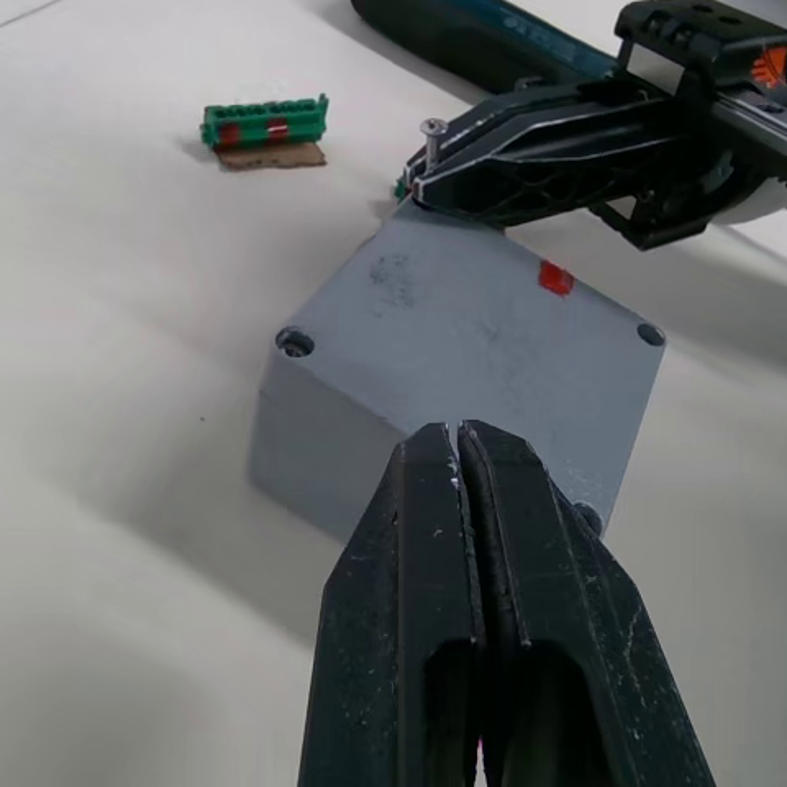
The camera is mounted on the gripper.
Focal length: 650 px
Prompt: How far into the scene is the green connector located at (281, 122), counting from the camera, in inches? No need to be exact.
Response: 10 in

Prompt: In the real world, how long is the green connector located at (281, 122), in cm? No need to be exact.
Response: 5 cm

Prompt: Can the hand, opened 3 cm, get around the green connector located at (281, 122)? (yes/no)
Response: Yes

